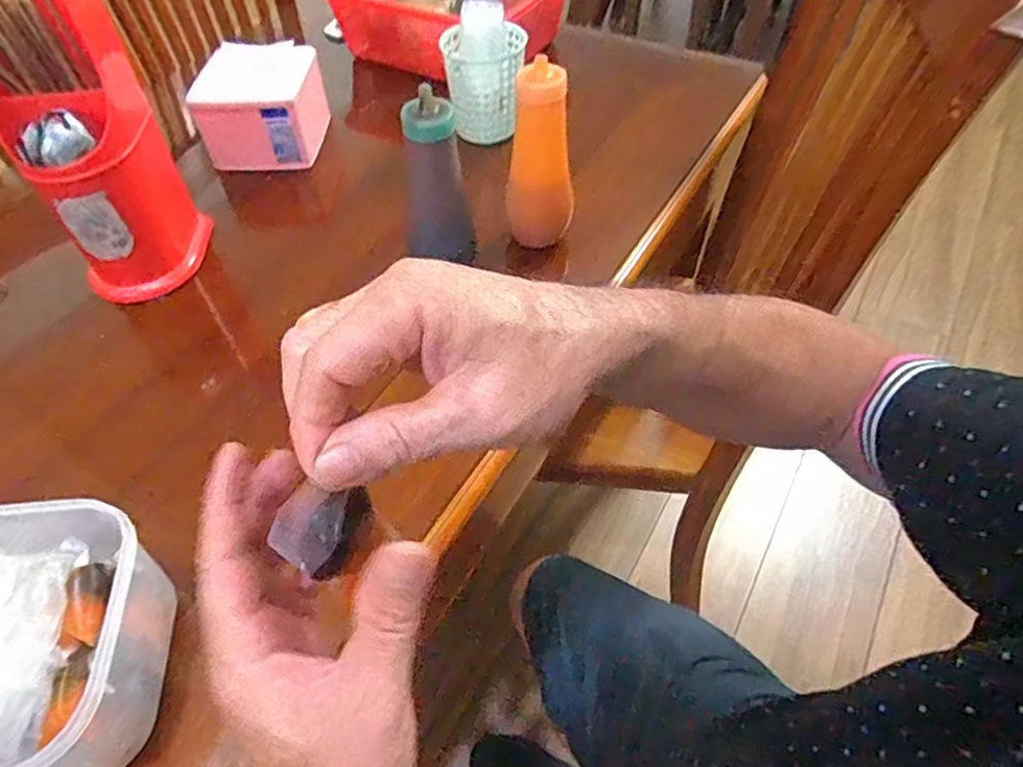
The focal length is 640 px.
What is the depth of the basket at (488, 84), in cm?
76.9
